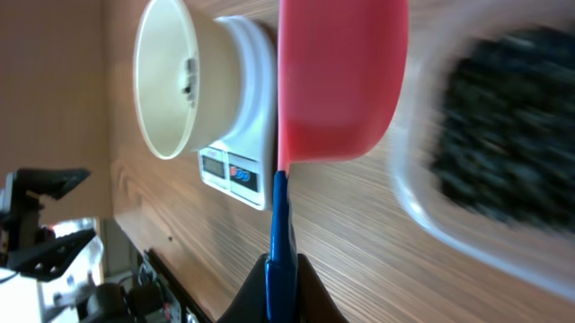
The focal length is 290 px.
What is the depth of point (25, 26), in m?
0.784
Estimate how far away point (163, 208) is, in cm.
62.8
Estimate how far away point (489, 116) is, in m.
0.136
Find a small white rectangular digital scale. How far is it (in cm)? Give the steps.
Pixel: (238, 158)
Edge pixels: (233, 196), (251, 21)
Span in pixels = √((251 - 233)² + (196 - 21)²) = 176 px
Actual span ≈ 21.3 cm
Depth = focal length × actual span / span in pixels = 290 × 21.3 / 176 = 35.1 cm
